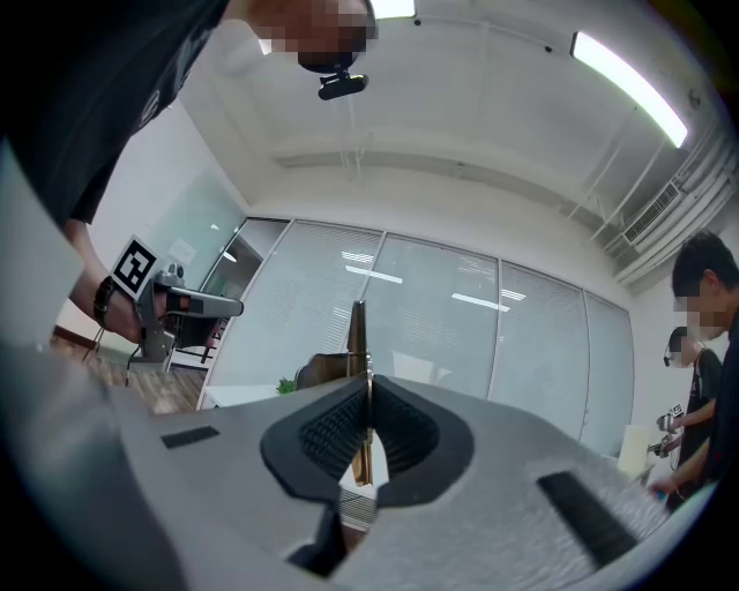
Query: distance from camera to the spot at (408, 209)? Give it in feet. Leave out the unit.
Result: 6.1
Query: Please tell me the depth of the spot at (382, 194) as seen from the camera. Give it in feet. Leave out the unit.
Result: 6.6
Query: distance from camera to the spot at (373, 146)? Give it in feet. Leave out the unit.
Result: 6.1
